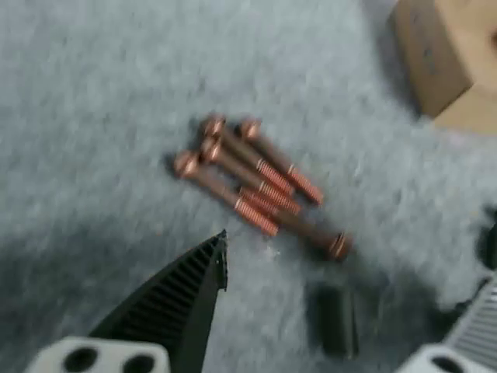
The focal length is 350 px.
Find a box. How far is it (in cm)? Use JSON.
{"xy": [447, 36], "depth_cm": 29.2}
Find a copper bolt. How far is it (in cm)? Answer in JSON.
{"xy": [249, 128], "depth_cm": 23.4}
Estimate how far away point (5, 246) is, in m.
0.177
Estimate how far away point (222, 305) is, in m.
0.190
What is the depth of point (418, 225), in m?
0.244
